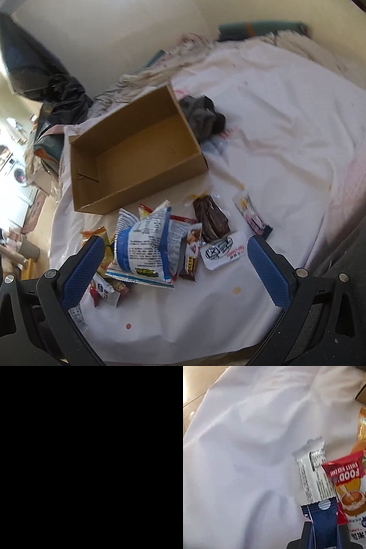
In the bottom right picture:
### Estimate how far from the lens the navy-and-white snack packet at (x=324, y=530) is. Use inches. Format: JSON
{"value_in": 4.2}

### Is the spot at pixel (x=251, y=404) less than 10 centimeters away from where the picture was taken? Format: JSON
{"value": false}

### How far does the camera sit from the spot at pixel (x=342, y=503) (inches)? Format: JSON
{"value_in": 5.8}

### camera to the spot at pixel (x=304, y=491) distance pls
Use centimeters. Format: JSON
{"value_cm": 18.7}

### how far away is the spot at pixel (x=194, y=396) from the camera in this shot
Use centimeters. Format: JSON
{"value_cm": 93.3}

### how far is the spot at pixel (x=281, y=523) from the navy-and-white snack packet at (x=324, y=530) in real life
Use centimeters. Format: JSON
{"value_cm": 6.7}

